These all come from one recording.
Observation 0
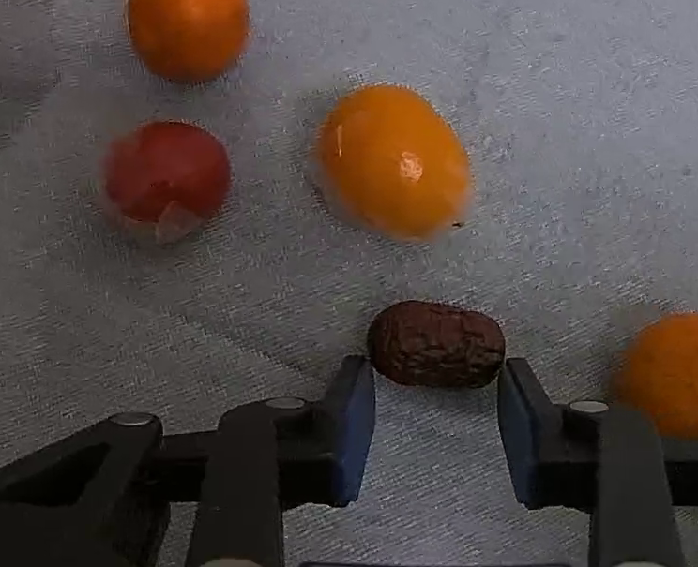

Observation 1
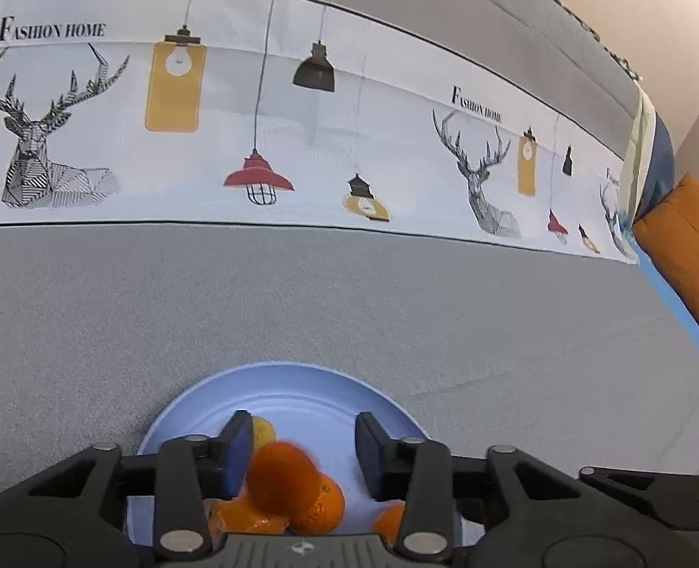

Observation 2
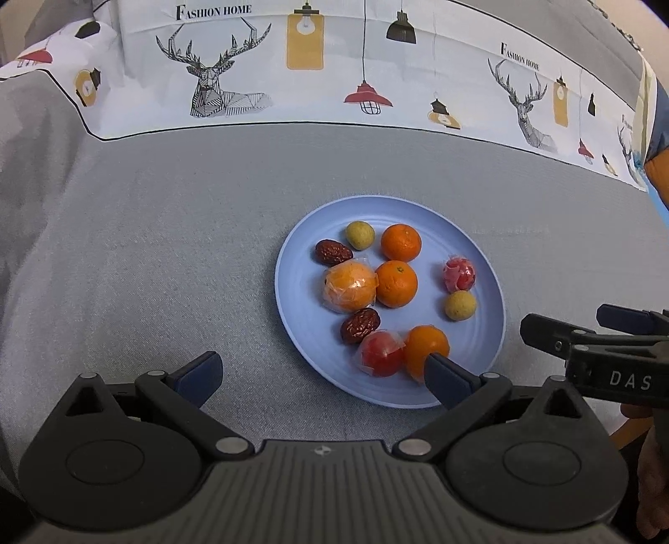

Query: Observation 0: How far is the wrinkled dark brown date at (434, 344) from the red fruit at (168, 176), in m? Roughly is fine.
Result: Around 0.08 meters, point to point.
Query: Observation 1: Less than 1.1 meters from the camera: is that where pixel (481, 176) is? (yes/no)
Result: yes
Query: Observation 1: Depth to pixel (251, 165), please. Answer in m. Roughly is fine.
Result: Estimated at 0.45 meters.
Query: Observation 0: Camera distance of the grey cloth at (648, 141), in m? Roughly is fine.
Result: The depth is 0.20 meters.
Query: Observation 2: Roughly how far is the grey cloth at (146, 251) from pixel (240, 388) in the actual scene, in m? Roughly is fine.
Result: Roughly 0.16 meters in a straight line.
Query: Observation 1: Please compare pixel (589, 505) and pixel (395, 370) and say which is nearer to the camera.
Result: I'd say pixel (589, 505).
